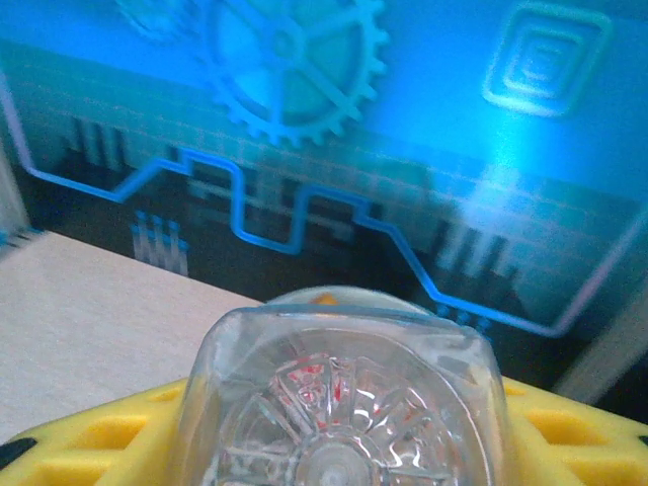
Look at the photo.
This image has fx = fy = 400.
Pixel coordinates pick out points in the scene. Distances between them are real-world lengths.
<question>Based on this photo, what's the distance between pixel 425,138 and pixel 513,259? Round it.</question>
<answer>approx. 9 inches</answer>
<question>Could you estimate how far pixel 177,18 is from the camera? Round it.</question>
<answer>approx. 22 inches</answer>
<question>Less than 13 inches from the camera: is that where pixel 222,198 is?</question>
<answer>no</answer>
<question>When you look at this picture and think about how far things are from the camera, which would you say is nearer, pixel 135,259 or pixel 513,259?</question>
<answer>pixel 513,259</answer>
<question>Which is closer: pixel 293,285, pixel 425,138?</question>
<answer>pixel 425,138</answer>
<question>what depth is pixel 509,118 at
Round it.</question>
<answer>approx. 20 inches</answer>
